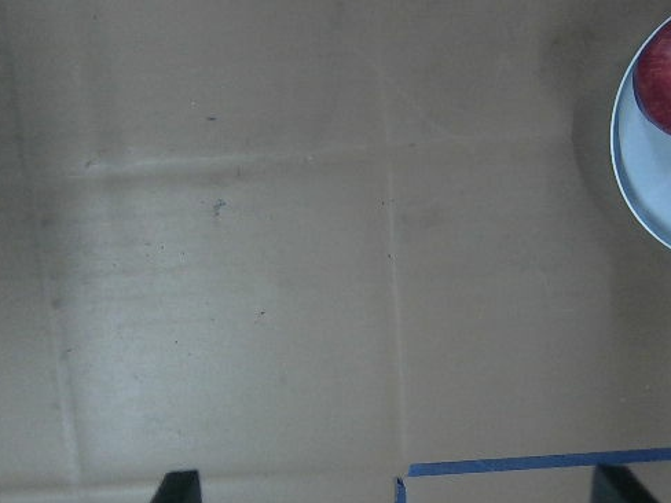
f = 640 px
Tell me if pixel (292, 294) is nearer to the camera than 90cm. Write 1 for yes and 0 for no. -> 1
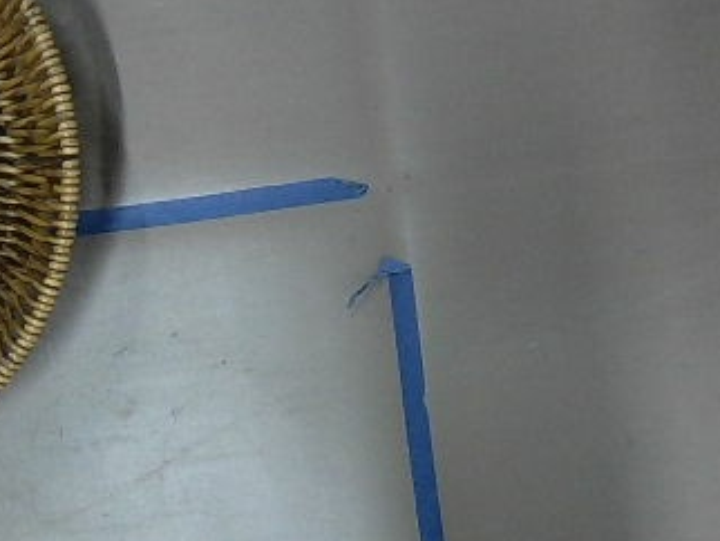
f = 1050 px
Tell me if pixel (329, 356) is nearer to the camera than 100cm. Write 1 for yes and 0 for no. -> 1
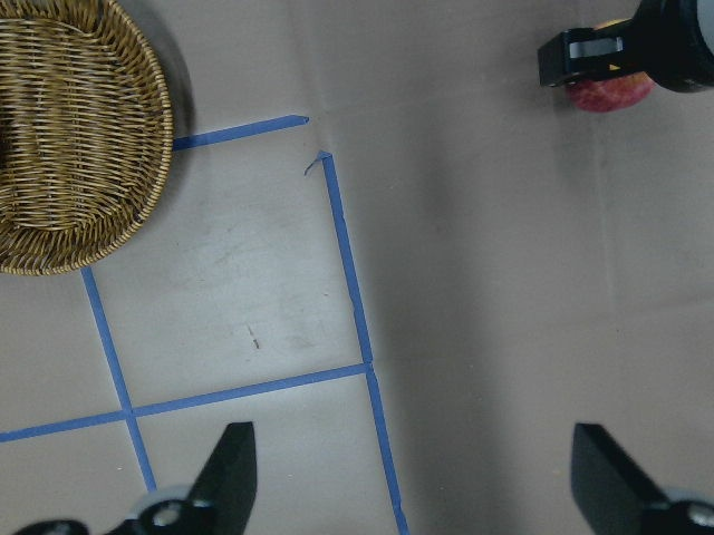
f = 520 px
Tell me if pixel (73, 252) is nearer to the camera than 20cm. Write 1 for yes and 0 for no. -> 0
